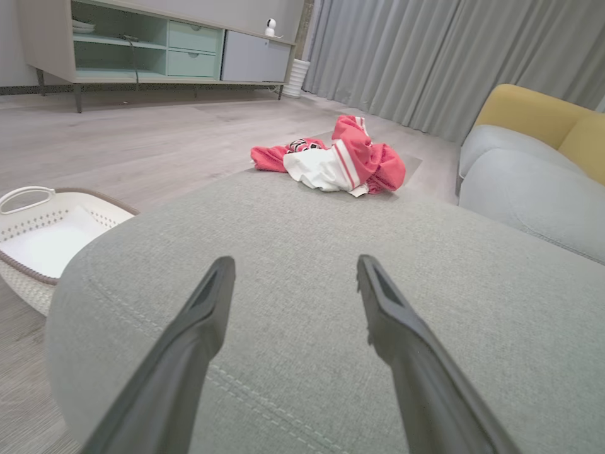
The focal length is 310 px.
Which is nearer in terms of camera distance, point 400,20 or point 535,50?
point 535,50

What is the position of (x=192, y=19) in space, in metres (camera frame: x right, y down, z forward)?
(-0.639, -1.209, 1.794)

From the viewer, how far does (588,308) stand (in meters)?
0.311

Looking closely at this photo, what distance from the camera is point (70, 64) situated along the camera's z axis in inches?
53.13

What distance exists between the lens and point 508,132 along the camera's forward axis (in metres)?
2.146

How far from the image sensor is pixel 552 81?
297.8 cm

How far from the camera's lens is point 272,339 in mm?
220

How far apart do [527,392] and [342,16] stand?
4185 millimetres

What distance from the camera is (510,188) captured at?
88.2 cm

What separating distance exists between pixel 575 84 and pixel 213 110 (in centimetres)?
334.3

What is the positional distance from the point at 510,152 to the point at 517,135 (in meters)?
0.961

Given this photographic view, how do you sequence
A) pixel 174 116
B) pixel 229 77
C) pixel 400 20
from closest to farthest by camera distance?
pixel 174 116 → pixel 229 77 → pixel 400 20

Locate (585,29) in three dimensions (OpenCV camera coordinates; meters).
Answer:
(2.543, -1.780, 2.731)

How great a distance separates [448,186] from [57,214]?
6.471 ft

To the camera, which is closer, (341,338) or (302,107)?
(341,338)

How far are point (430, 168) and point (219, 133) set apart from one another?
4.859 ft

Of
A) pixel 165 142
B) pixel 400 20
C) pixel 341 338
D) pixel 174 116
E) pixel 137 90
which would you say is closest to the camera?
pixel 341 338

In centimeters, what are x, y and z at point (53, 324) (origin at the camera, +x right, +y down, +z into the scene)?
(-21.9, 8.6, 25.5)

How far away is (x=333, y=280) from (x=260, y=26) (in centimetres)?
324.5

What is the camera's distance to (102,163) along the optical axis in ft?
3.673

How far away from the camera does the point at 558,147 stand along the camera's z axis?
236.9 cm

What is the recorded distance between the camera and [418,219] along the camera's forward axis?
0.407 metres

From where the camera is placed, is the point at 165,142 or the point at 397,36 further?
the point at 397,36
